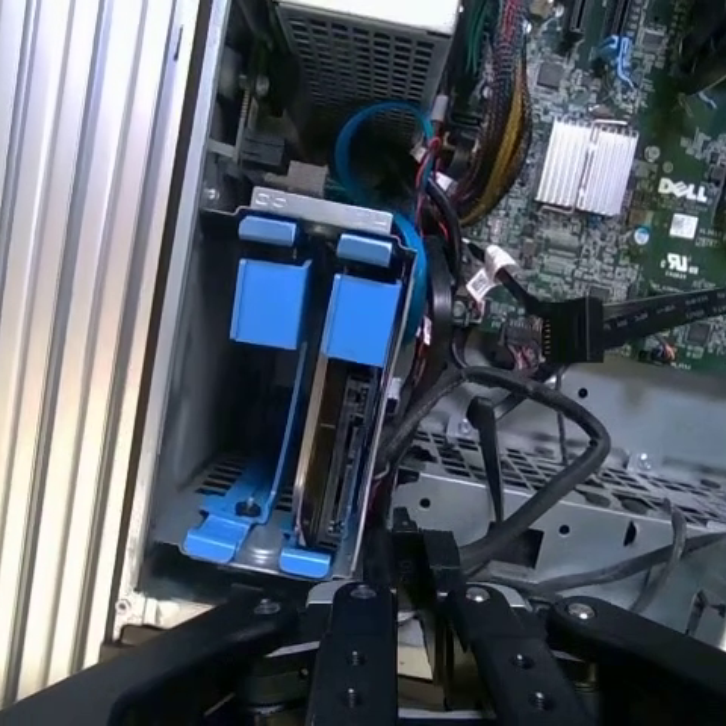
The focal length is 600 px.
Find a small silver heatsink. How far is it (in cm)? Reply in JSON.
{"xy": [589, 164], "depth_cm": 30.2}
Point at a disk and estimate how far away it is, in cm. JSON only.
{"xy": [331, 456], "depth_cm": 19.8}
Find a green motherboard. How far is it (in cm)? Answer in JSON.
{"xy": [690, 152], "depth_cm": 30.6}
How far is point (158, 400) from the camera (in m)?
0.18
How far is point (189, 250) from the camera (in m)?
0.18
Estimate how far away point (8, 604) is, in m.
0.37
